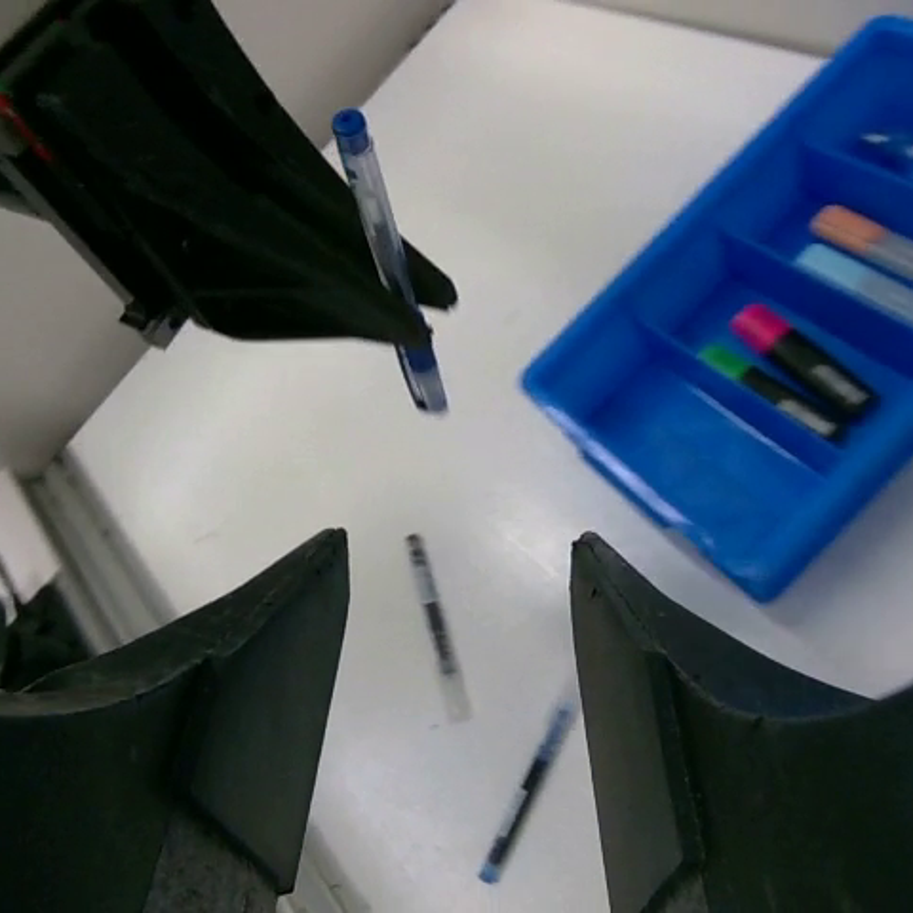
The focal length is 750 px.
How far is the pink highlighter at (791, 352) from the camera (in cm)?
49.7
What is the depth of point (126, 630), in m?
0.662
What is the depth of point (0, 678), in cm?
59.0
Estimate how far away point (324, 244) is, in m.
0.222
